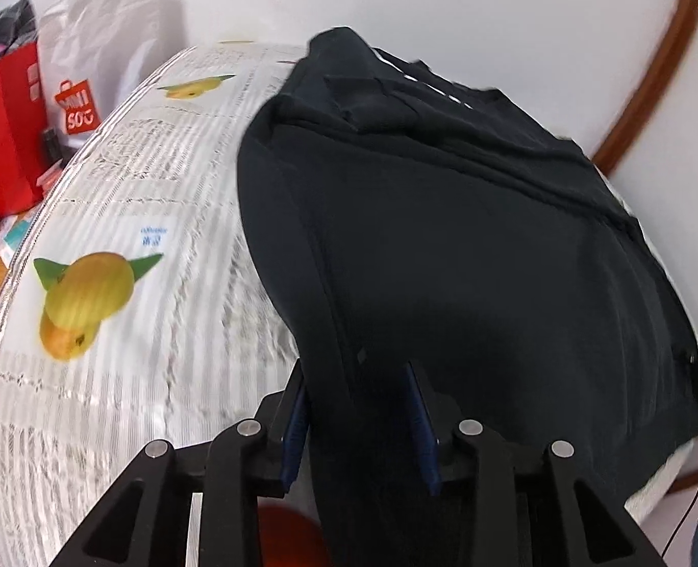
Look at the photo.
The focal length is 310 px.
Find a black sweatshirt. Give the pixel, then the depth in cm. If something is missing from the image, reply N/A.

(466,240), 19.3 cm

Point (125,426) — depth in cm? Reply in plain English.

The z-distance from the camera to point (125,426) is 9.0 cm.

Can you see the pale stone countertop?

no

